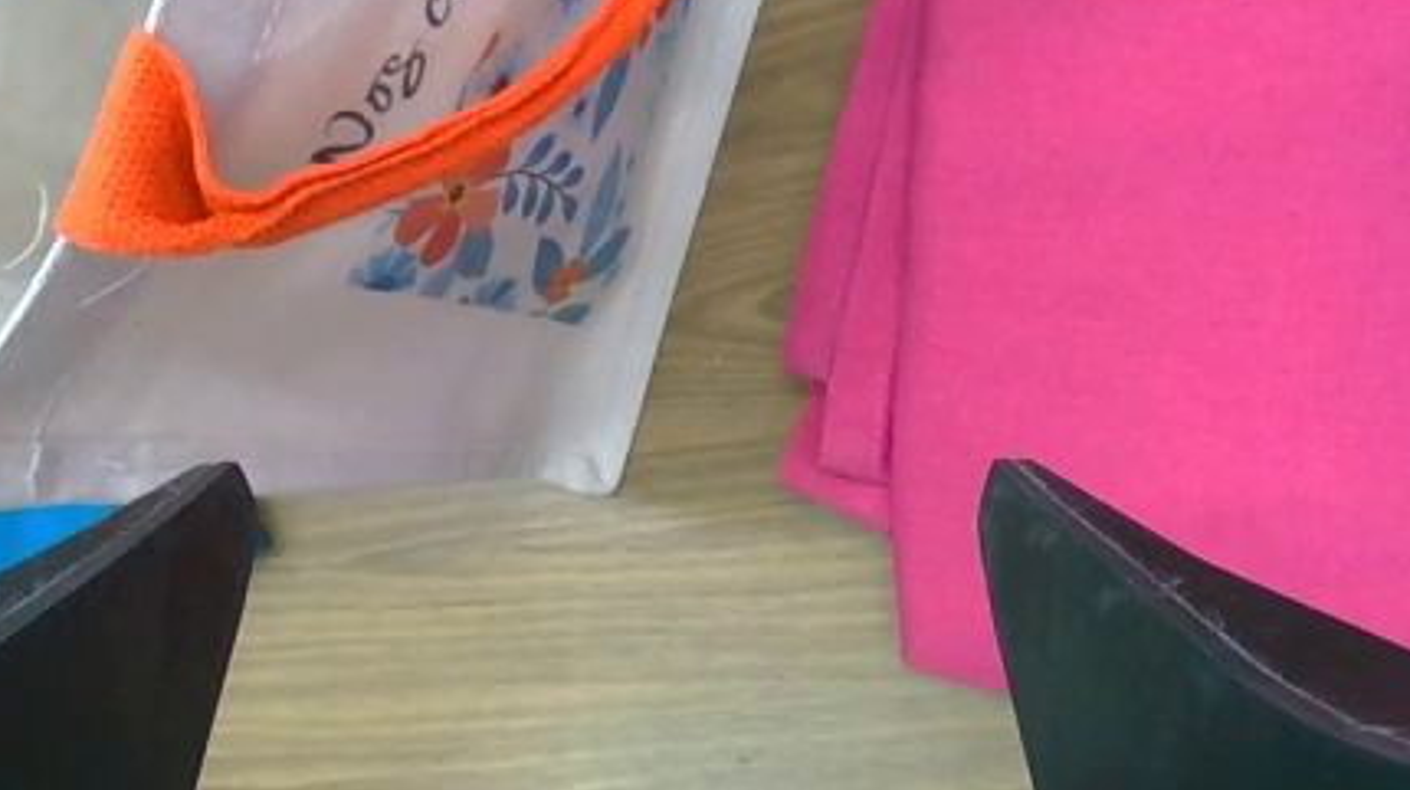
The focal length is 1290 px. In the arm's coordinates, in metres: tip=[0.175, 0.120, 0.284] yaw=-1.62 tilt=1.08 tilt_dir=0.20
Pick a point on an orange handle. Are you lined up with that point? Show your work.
Orange handle: at (145, 191)
Spot straight below the gripper: (1023, 512)
Error right in the picture ~ -0.100 m
Error up in the picture ~ 0.055 m
Picture right, in the arm's axes = (cos(yaw), sin(yaw)) = (cos(-1.62), sin(-1.62)) = (-0.049, -0.999)
Picture up, in the arm's axes = (-sin(yaw), cos(yaw)) = (0.999, -0.049)
Move = error right * picture right + error up * picture up = -0.100 * (-0.049, -0.999) + 0.055 * (0.999, -0.049) = (0.060, 0.097) m
New position = tip + move = (0.175, 0.120) + (0.060, 0.097) = (0.235, 0.217) m
Length of the move = sqrt(0.060**2 + 0.097**2) = 0.114 m
Lined up (within 0.02 m)? 0.114 >= 0.02, so no
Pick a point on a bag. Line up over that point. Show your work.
Bag: at (414, 99)
Spot straight below the gripper: (1023, 512)
Error right in the picture ~ -0.103 m
Error up in the picture ~ 0.095 m
Picture right, in the arm's axes = (cos(yaw), sin(yaw)) = (cos(-1.62), sin(-1.62)) = (-0.049, -0.999)
Picture up, in the arm's axes = (-sin(yaw), cos(yaw)) = (0.999, -0.049)
Move = error right * picture right + error up * picture up = -0.103 * (-0.049, -0.999) + 0.095 * (0.999, -0.049) = (0.100, 0.098) m
New position = tip + move = (0.175, 0.120) + (0.100, 0.098) = (0.275, 0.218) m
Length of the move = sqrt(0.100**2 + 0.098**2) = 0.140 m
Lined up before moving (within 0.02 m)? 0.140 >= 0.02, so no
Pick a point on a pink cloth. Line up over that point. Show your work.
Pink cloth: at (1267, 208)
Spot straight below the gripper: (1023, 512)
Error right in the picture ~ 0.075 m
Error up in the picture ~ 0.080 m
Picture right, in the arm's axes = (cos(yaw), sin(yaw)) = (cos(-1.62), sin(-1.62)) = (-0.049, -0.999)
Picture up, in the arm's axes = (-sin(yaw), cos(yaw)) = (0.999, -0.049)
Move = error right * picture right + error up * picture up = 0.075 * (-0.049, -0.999) + 0.080 * (0.999, -0.049) = (0.076, -0.079) m
New position = tip + move = (0.175, 0.120) + (0.076, -0.079) = (0.251, 0.041) m
Length of the move = sqrt(0.076**2 + (-0.079)**2) = 0.110 m
Lined up before moving (within 0.02 m)? 0.110 >= 0.02, so no
